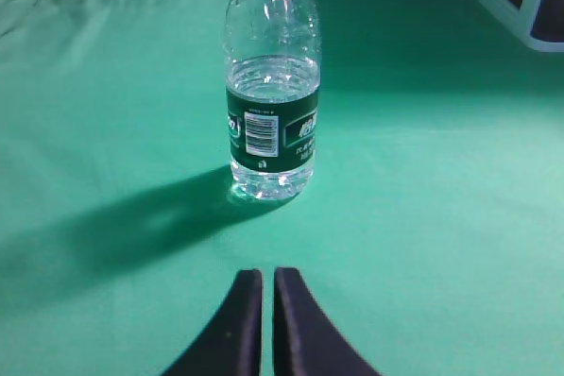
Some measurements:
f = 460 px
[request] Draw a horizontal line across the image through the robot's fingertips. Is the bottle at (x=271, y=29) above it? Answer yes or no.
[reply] yes
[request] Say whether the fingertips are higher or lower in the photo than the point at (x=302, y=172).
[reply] lower
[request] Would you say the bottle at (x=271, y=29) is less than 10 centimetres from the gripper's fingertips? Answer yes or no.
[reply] no
